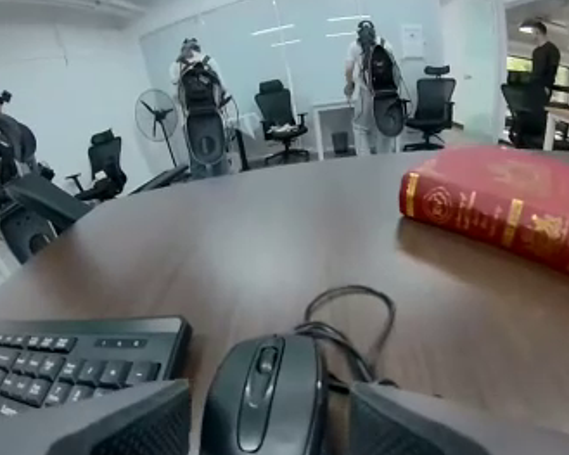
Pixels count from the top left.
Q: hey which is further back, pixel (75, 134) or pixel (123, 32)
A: Pixel (123, 32).
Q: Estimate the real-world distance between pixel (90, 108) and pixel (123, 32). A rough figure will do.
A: 1.6 m.
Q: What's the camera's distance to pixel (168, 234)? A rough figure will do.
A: 0.3 m.
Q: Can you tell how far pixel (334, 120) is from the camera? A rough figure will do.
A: 3.6 m.
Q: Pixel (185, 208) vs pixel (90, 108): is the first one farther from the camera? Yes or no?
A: No.
